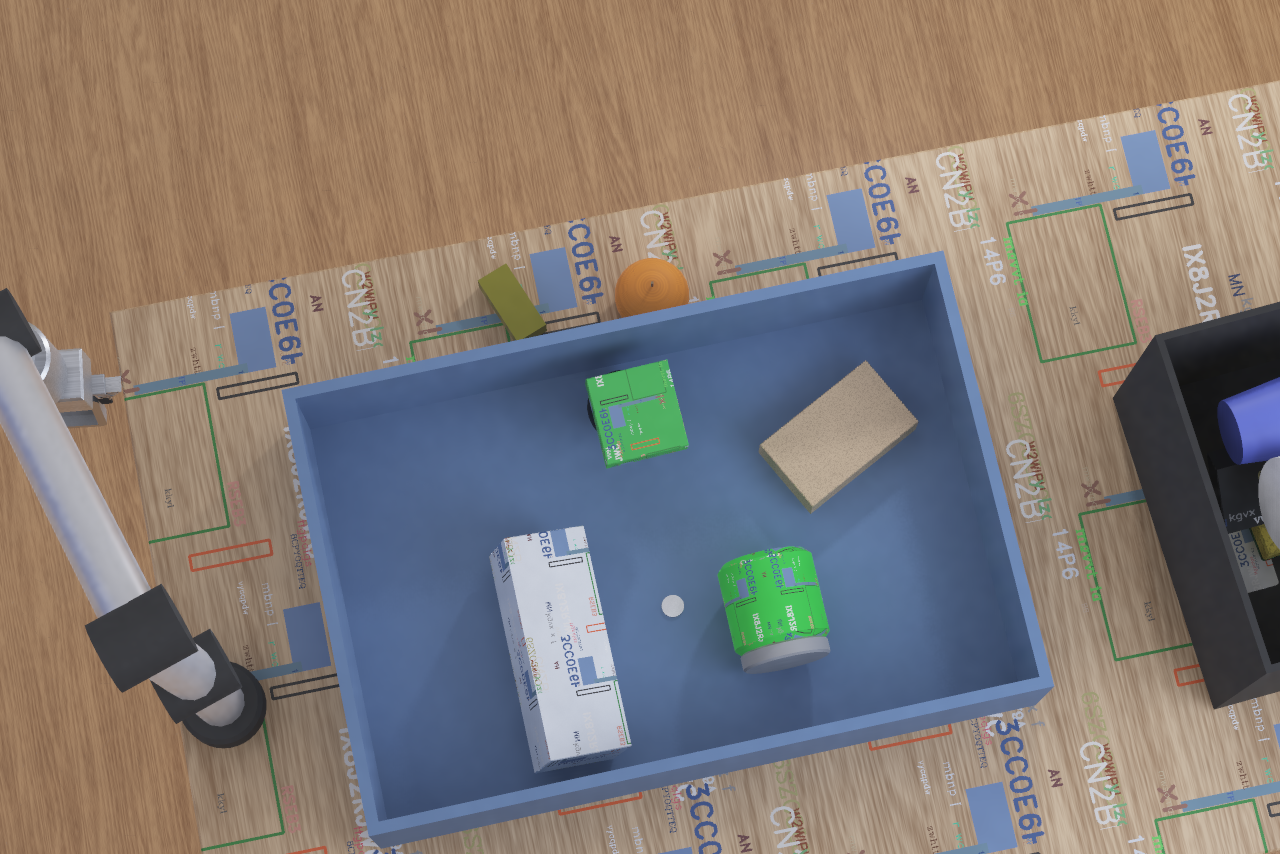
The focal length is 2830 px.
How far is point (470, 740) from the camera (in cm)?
253.9
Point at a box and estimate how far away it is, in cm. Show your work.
Position in the image: (559, 649)
Endpoints: (535, 533), (584, 763)
Span in the image = sqrt((584 - 535)^2 + (763 - 533)^2) = 235 px
Real span: about 20.8 cm
Depth = focal length * real span / span in the image = 2830 * 20.8 / 235 = 250.5 cm
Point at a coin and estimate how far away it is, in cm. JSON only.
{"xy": [672, 606], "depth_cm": 256.5}
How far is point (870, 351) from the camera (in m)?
2.623
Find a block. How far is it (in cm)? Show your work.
Position in the image: (511, 304)
Endpoints: (491, 273), (532, 336)
Span in the image = sqrt((532 - 491)^2 + (336 - 273)^2) = 75 px
Real span: about 7.2 cm
Depth = focal length * real span / span in the image = 2830 * 7.2 / 75 = 271.7 cm
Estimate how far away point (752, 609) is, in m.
2.486
